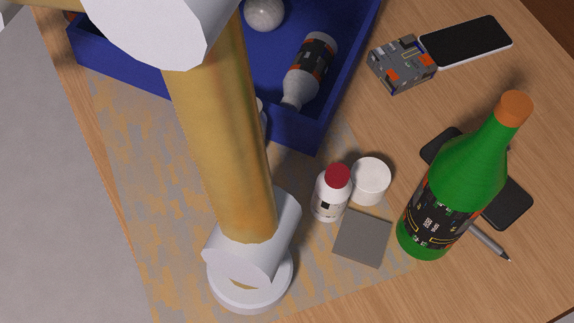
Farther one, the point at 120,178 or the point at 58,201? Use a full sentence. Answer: Of the point at 120,178 and the point at 58,201, the one with the larger depth is the point at 58,201.
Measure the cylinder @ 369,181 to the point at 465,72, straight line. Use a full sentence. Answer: The 3D distance between the cylinder @ 369,181 and the point at 465,72 comes to 28.7 cm.
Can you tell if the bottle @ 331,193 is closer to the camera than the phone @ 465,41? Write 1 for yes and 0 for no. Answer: 1
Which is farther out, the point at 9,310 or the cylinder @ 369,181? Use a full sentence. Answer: Comparing the cylinder @ 369,181 and the point at 9,310, the more distant object is the point at 9,310.
